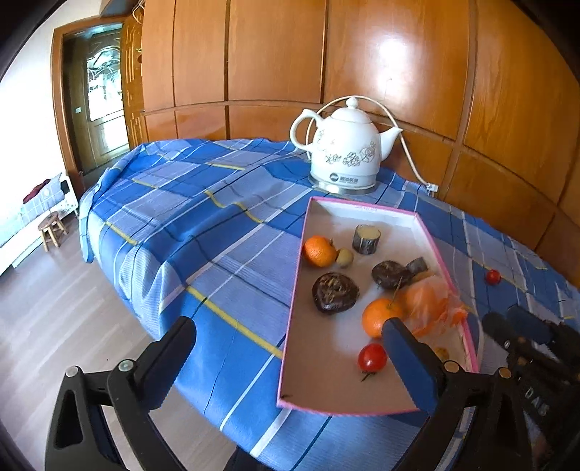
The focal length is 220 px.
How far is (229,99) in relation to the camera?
0.658 metres

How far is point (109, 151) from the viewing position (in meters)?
2.599

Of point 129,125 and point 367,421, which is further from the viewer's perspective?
point 129,125

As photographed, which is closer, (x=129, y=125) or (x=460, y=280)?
(x=460, y=280)

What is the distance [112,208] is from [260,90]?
22.32 inches

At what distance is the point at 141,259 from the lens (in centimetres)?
25.9

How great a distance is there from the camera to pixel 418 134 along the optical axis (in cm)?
43.6

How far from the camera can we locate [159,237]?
0.948 feet

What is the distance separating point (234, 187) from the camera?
1.345ft

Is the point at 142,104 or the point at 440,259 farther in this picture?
the point at 142,104

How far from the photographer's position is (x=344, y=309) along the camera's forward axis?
21.0 centimetres

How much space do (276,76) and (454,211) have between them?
63.5 centimetres

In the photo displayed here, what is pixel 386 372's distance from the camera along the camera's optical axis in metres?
0.170

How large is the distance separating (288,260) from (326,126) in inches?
11.44

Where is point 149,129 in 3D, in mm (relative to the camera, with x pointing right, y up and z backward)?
(-838, 745, -997)

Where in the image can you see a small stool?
(53,228)

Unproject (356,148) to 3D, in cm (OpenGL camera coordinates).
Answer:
(12.8, 19.4, -37.1)

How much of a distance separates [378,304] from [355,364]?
60 millimetres
